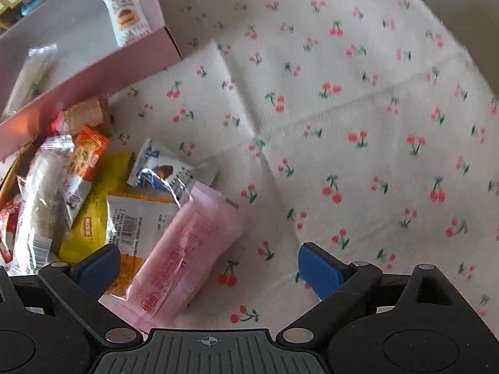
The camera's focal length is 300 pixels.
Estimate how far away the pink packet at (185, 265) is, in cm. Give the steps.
Real size ≈ 3.7 cm
Opposite edges: (156, 245), (205, 280)
Size in pixels = √((205 − 156)² + (280 − 245)²) = 60 px
Depth = focal length × real size / size in pixels = 300 × 3.7 / 60 = 18.5 cm
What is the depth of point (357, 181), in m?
0.181
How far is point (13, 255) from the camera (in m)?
0.218
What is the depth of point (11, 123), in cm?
25.4
